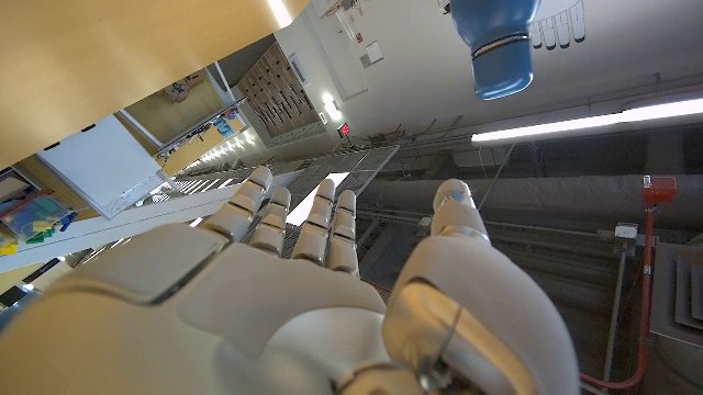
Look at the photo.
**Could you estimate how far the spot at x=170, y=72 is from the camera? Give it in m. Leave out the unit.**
1.030

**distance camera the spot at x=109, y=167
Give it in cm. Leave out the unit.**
410.0

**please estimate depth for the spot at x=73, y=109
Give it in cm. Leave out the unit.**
78.8

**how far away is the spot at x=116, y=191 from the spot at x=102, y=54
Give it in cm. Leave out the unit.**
511.9

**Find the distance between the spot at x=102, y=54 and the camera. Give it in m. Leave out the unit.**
0.619

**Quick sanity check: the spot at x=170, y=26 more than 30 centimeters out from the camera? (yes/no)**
yes

